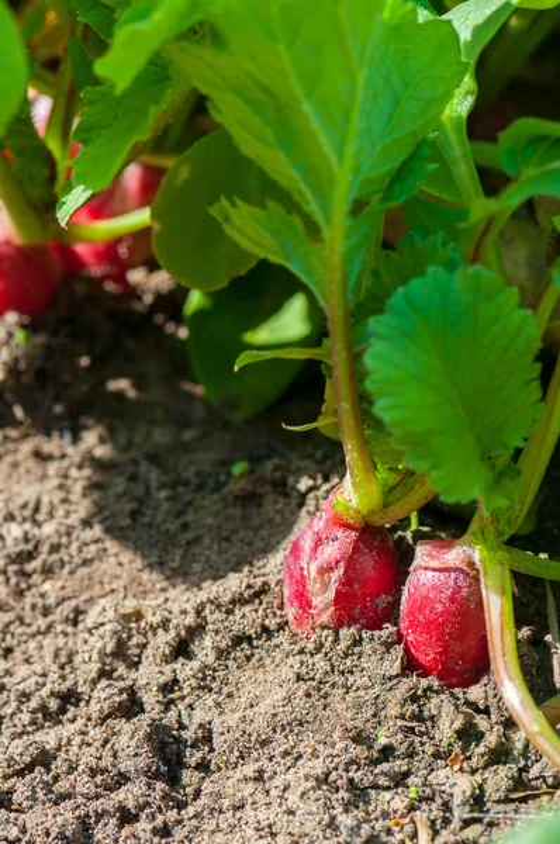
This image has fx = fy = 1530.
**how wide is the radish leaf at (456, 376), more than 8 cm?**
No

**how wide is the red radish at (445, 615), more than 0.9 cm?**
Yes

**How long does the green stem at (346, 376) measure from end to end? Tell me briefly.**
7.2 cm.

